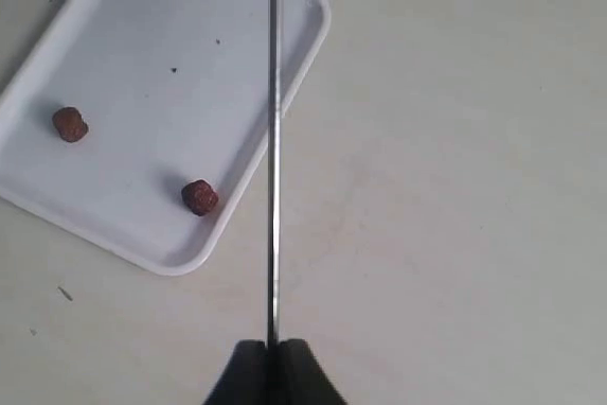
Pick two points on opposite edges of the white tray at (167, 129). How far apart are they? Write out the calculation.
Real size ≈ 19.4 cm
Edge pixels: (35, 49), (258, 161)
Apparent size = √((258 - 35)² + (161 - 49)²) = 250 px
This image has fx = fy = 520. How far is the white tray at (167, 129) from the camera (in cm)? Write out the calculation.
Distance from the camera = focal length · real size / apparent size = 520 · 19.4 / 250 = 40.4 cm
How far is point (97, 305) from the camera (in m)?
0.371
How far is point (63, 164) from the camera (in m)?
0.393
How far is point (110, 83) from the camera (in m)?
0.411
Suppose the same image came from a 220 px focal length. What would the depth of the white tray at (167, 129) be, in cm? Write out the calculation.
Distance from the camera = focal length · real size / apparent size = 220 · 19.4 / 250 = 17.1 cm
